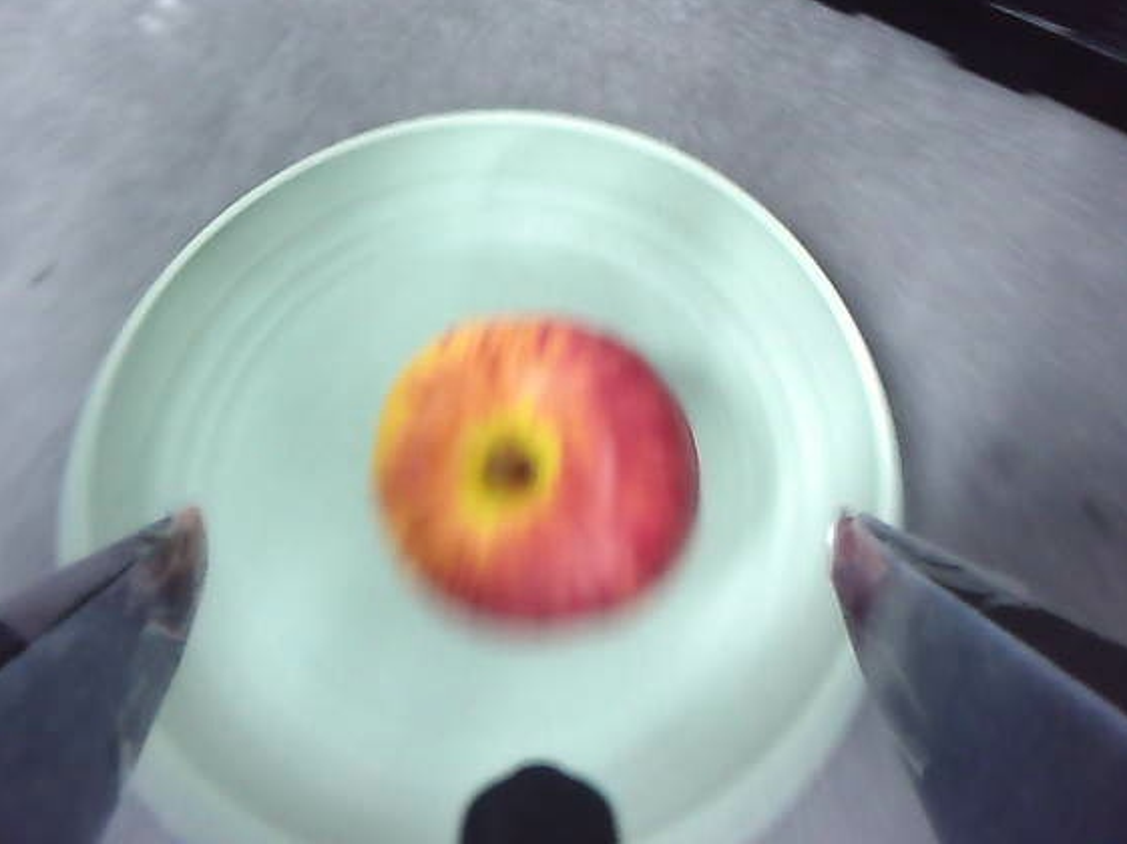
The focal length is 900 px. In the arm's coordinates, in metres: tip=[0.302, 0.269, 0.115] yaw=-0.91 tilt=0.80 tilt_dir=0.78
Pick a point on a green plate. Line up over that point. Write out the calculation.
Green plate: pixel (340, 712)
Spot straight below the gripper: (543, 579)
Offset right in the picture ≈ -0.056 m
Offset up in the picture ≈ -0.020 m
Picture right, in the arm's axes = (cos(yaw), sin(yaw)) = (cos(-0.91), sin(-0.91)) = (0.614, -0.790)
Picture up, in the arm's axes = (-sin(yaw), cos(yaw)) = (0.790, 0.614)
Move = offset right × picture right + offset up × picture up = -0.056 × (0.614, -0.790) + (-0.020) × (0.790, 0.614) = (-0.050, 0.032) m
Goal = tip + move = (0.302, 0.269) + (-0.050, 0.032) = (0.252, 0.301) m
Length of the move = √((-0.050)² + 0.032²) = 0.059 m
Already lined up (within 0.02 m)? 0.059 ≥ 0.02, so no
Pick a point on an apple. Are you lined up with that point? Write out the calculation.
Apple: pixel (537, 477)
Spot straight below the gripper: (543, 579)
Offset right in the picture ≈ -0.001 m
Offset up in the picture ≈ 0.018 m
Picture right, in the arm's axes = (cos(yaw), sin(yaw)) = (cos(-0.91), sin(-0.91)) = (0.614, -0.790)
Picture up, in the arm's axes = (-sin(yaw), cos(yaw)) = (0.790, 0.614)
Move = offset right × picture right + offset up × picture up = -0.001 × (0.614, -0.790) + 0.018 × (0.790, 0.614) = (0.014, 0.012) m
Goal = tip + move = (0.302, 0.269) + (0.014, 0.012) = (0.316, 0.281) m
Length of the move = √(0.014² + 0.012²) = 0.018 m
Lined up (within 0.02 m)? 0.018 < 0.02, so yes
